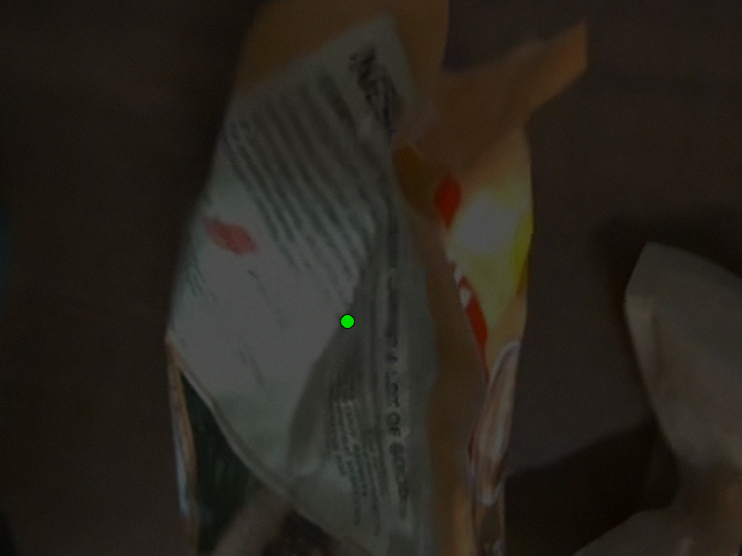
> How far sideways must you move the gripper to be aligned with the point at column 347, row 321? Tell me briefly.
Approximately 0.9 cm left.
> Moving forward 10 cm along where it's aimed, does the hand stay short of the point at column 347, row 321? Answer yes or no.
No.
